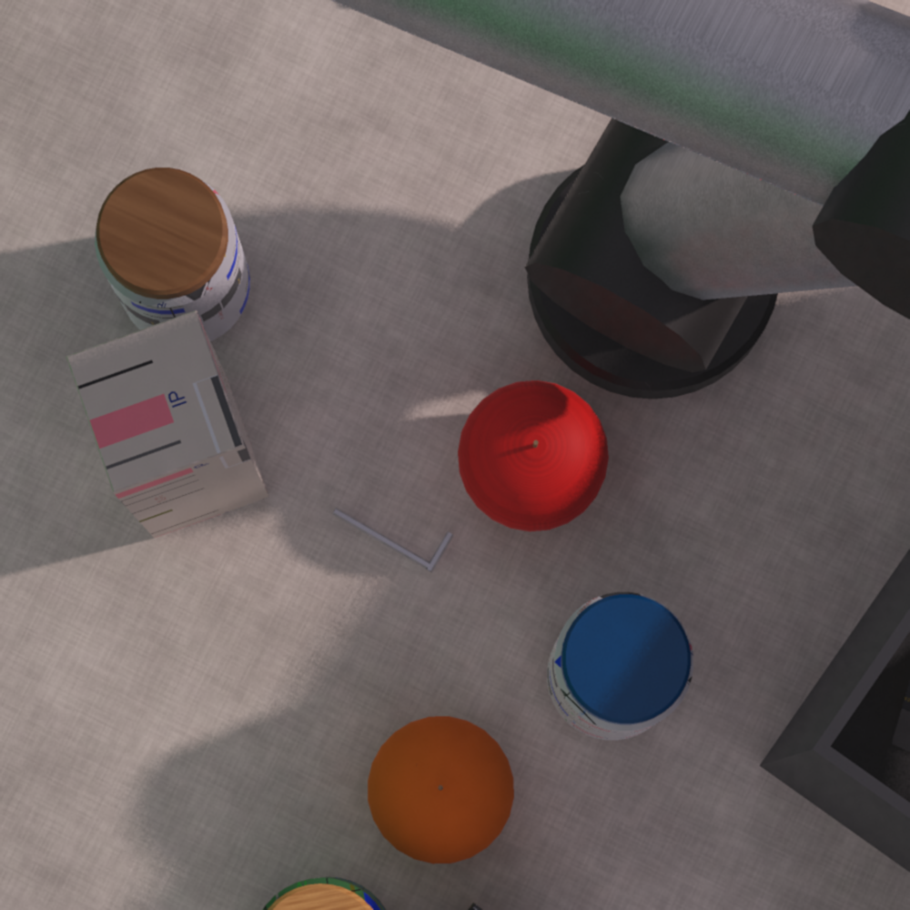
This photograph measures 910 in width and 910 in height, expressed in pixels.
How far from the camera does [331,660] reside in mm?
1503

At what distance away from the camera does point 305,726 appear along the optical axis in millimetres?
1497

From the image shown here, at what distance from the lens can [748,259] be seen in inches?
48.31

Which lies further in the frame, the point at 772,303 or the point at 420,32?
the point at 772,303

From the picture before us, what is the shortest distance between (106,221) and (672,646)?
362mm

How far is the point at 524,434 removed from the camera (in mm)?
1445

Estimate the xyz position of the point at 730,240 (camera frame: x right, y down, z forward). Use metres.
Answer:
(0.125, -0.097, 1.232)

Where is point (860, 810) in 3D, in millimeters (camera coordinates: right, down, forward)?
(205, 179, 1374)

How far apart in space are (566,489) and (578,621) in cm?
10.2

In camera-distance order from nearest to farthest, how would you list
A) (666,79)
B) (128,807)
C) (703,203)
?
1. (666,79)
2. (703,203)
3. (128,807)

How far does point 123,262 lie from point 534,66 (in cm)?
36.2

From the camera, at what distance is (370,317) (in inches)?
60.28

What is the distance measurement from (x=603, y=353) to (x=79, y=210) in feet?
1.014

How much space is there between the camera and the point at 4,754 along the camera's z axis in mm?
1494

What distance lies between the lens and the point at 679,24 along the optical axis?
1063 millimetres

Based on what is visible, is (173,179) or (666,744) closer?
(173,179)

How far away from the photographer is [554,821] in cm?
149.0
